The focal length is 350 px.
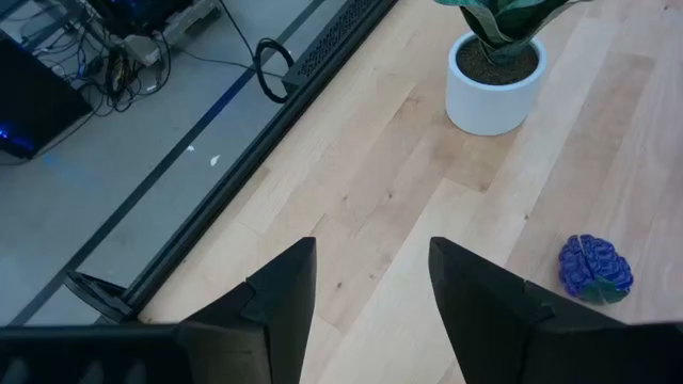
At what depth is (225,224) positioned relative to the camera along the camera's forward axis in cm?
41.4

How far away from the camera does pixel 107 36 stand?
2.17 metres

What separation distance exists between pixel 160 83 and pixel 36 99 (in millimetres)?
665

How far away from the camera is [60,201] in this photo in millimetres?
1803

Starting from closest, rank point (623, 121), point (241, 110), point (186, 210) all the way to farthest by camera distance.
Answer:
point (623, 121), point (186, 210), point (241, 110)

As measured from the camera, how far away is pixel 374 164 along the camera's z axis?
1.338ft

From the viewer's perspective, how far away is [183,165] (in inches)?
68.40

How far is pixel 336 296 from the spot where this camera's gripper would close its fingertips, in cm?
25.0

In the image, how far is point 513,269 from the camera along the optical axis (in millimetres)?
322

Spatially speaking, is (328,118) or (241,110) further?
(241,110)

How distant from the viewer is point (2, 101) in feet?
6.01

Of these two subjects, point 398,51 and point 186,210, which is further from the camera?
point 186,210

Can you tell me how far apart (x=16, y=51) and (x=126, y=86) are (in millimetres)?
503

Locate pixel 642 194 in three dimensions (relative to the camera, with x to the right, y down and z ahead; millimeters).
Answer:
(287, -1, 328)

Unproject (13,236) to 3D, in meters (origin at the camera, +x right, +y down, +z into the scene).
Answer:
(-1.682, 0.207, 1.736)

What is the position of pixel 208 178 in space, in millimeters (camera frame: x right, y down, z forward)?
(-653, -82, 1658)

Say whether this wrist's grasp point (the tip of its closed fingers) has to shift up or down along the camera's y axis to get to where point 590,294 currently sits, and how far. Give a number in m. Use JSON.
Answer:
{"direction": "down", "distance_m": 0.060}

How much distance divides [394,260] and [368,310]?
0.182 ft

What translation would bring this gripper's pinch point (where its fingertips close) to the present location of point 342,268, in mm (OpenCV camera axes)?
(-13, 56, 248)

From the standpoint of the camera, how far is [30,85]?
6.243 feet

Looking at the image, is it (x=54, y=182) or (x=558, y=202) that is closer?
(x=558, y=202)

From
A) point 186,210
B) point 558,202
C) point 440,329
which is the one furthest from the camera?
point 186,210

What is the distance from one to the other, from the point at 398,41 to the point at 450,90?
0.534 feet

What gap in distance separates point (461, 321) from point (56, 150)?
8.528ft

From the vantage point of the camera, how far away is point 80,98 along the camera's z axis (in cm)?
212.6

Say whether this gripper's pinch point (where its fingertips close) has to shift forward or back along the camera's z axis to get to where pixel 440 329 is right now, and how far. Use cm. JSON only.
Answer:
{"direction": "forward", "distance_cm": 20.2}

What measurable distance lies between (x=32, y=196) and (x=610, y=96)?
2.49 meters
